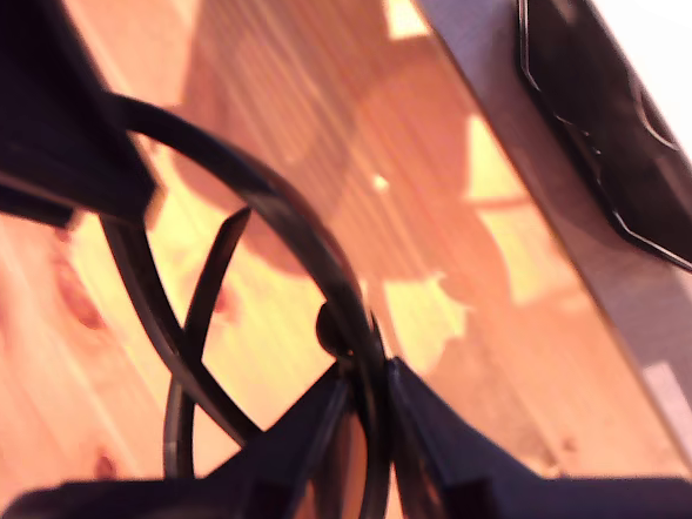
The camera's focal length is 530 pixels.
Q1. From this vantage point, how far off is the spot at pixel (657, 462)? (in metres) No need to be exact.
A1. About 0.20m

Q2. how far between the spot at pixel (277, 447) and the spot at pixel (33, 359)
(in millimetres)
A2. About 305mm

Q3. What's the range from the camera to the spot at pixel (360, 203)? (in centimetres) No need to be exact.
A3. About 22cm

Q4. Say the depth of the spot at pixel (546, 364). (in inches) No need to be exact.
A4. About 8in

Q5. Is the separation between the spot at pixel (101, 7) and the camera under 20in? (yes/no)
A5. Yes

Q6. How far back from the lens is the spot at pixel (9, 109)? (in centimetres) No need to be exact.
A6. About 8cm

